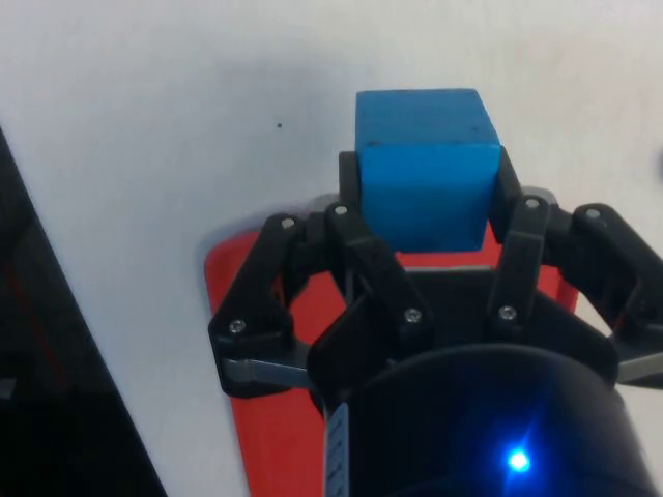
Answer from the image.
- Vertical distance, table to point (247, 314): 244 mm.
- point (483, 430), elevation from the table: 294 mm.
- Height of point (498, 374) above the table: 282 mm.
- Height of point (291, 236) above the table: 211 mm.
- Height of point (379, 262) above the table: 240 mm.
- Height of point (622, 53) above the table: 0 mm.
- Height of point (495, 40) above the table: 0 mm.
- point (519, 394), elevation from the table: 287 mm.
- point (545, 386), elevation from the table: 285 mm.
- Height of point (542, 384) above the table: 285 mm.
